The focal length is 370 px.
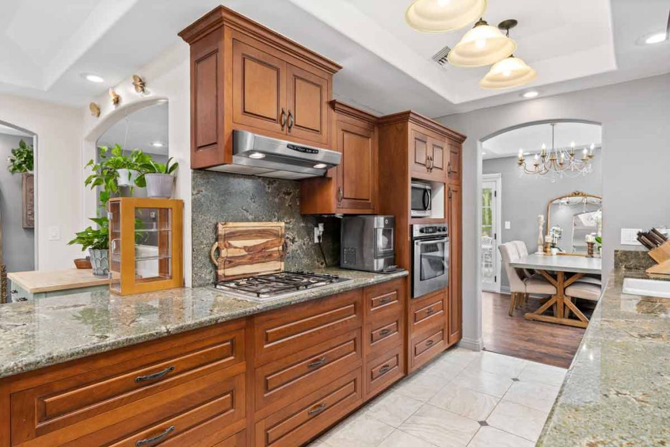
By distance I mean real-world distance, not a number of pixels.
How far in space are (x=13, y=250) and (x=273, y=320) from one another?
4674mm

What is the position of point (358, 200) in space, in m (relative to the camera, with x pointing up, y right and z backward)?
(0.18, 0.19, -2.87)

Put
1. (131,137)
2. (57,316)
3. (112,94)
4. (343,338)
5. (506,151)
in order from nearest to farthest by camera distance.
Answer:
(57,316)
(343,338)
(112,94)
(131,137)
(506,151)

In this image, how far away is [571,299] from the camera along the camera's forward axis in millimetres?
4984

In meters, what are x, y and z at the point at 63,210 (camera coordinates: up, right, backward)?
(0.12, -2.56, -3.46)

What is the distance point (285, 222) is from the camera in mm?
2742

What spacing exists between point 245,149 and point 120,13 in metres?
1.01

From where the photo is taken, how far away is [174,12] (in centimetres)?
192

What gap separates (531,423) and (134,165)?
9.72ft

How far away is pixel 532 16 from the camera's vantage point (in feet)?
7.84

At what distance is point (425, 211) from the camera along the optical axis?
321 centimetres

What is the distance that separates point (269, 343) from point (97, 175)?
156cm

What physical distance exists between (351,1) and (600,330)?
208cm

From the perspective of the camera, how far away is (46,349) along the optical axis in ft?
3.77

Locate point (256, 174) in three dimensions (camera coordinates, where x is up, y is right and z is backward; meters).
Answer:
(0.33, -0.53, -2.45)

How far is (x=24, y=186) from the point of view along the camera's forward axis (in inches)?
179

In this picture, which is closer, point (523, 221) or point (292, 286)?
point (292, 286)

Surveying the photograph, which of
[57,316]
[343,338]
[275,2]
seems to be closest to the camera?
[57,316]

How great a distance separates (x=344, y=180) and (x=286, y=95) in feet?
2.57

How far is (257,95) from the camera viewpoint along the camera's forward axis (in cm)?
205

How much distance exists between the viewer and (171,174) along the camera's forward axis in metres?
2.24

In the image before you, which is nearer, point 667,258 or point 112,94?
point 667,258
